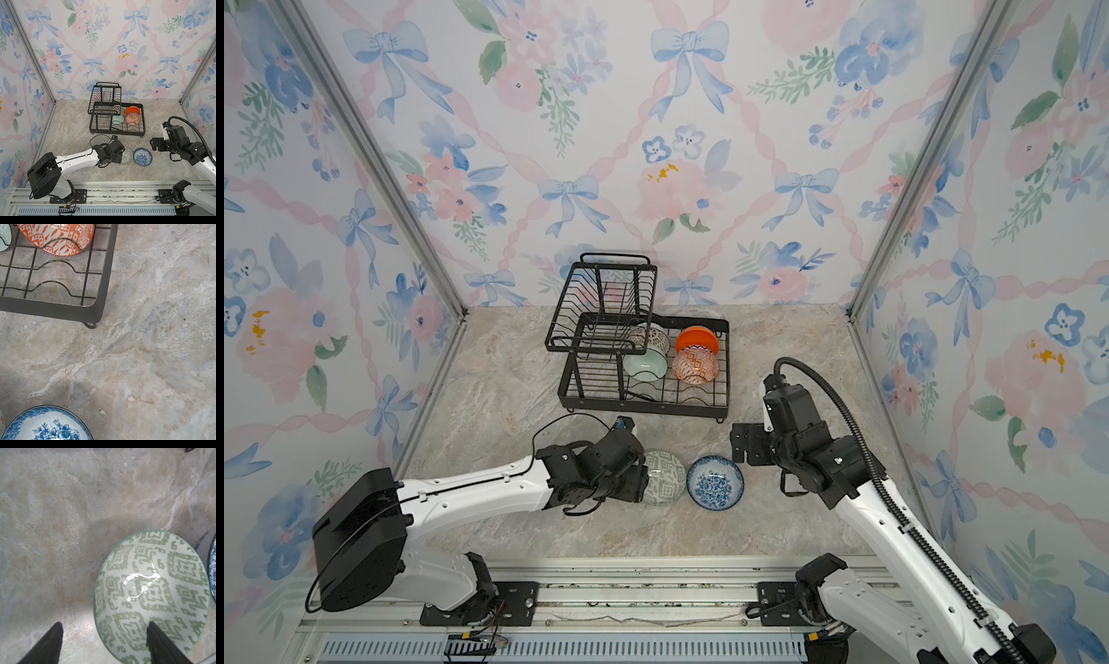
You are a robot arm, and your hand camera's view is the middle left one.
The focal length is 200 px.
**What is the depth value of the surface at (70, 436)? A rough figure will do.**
25 cm

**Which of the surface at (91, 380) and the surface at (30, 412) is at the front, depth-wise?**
The surface at (30, 412)

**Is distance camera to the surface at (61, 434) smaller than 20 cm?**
No

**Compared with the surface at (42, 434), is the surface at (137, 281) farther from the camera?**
Yes

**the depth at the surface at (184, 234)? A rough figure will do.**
34 cm

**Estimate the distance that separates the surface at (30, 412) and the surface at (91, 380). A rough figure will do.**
9 cm

